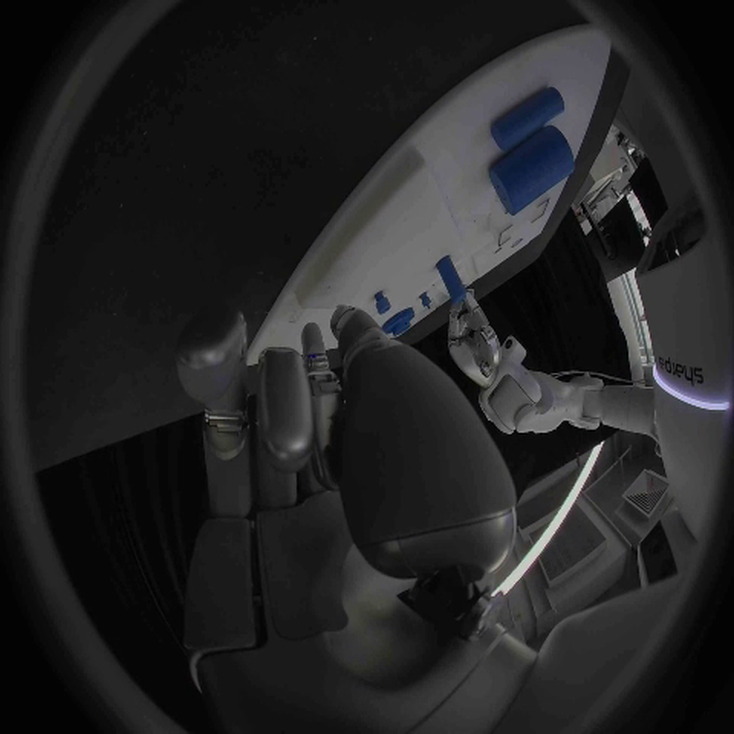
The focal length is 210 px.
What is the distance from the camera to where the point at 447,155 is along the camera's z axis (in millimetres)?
91

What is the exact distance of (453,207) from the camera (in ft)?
0.456

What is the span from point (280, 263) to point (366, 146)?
79mm

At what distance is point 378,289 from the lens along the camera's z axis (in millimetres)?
180

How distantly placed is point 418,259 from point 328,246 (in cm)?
8.3

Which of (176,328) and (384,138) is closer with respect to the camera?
(384,138)

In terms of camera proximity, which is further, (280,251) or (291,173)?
(280,251)

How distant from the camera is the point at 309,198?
94 mm

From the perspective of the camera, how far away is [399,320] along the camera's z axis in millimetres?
333

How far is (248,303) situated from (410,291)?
17.2 centimetres

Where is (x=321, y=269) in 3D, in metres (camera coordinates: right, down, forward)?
(-0.025, -0.049, 0.124)

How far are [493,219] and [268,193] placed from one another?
0.688 ft

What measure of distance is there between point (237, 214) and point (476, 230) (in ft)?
0.742

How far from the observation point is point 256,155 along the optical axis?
6.2 centimetres

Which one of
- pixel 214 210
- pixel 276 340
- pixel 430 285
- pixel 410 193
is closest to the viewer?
pixel 214 210

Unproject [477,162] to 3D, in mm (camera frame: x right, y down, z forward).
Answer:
(81, -112, 101)

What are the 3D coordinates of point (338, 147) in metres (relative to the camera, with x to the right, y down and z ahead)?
(-0.010, -0.083, 0.076)

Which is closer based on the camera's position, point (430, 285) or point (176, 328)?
point (176, 328)

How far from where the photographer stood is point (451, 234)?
0.488ft

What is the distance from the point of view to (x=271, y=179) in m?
0.075

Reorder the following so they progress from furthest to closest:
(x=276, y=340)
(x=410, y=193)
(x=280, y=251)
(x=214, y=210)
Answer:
(x=276, y=340) > (x=280, y=251) > (x=410, y=193) > (x=214, y=210)

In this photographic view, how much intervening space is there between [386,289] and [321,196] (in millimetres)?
104

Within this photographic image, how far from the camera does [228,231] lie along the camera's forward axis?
0.276ft
